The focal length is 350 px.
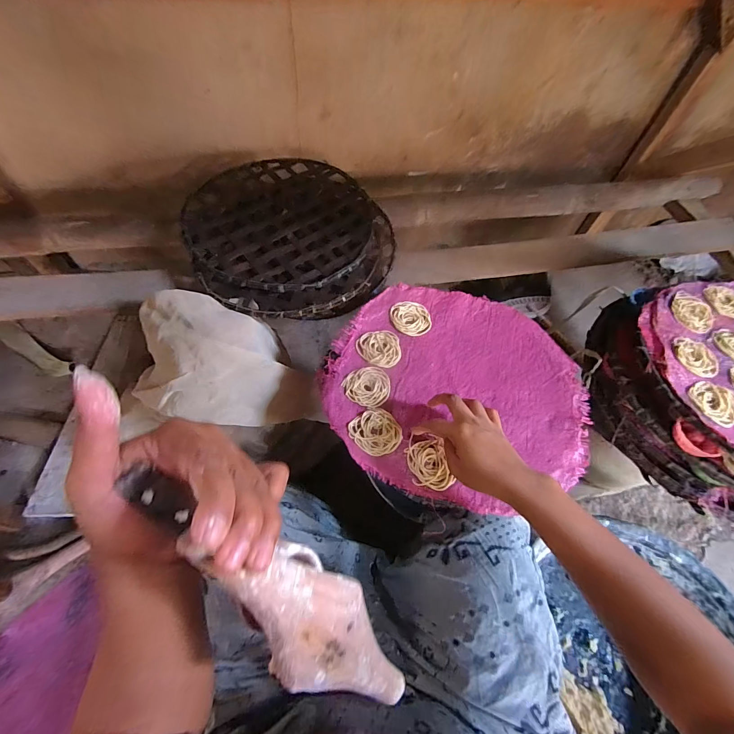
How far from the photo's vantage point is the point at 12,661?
623 millimetres

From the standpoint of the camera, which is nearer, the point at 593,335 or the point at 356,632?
the point at 356,632

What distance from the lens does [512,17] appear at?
72.5 cm

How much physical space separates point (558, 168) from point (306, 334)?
0.880 metres

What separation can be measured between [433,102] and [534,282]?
635 mm

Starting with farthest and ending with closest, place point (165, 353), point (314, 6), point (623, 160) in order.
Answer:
1. point (623, 160)
2. point (314, 6)
3. point (165, 353)

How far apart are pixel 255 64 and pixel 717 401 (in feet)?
3.401

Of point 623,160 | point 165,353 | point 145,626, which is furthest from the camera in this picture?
point 623,160

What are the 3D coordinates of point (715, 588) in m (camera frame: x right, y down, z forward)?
(0.607, 0.385, 0.615)

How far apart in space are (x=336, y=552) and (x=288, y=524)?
0.303ft

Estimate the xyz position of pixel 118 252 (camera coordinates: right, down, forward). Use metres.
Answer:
(-0.759, -0.349, 1.081)

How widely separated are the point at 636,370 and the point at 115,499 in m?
0.705

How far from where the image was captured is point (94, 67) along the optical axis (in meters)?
0.742

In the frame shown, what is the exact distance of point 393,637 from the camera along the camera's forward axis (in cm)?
47.7

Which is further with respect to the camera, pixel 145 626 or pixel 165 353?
pixel 165 353

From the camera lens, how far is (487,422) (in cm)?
43.8

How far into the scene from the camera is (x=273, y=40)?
2.338 ft

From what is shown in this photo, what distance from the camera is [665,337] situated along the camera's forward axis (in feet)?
1.885

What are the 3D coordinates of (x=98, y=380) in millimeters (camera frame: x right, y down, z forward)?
(-125, 6, 165)

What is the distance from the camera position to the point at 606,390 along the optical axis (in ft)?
1.948

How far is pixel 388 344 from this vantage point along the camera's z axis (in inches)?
22.37

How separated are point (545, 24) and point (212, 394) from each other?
3.296 ft

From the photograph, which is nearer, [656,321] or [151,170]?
[656,321]
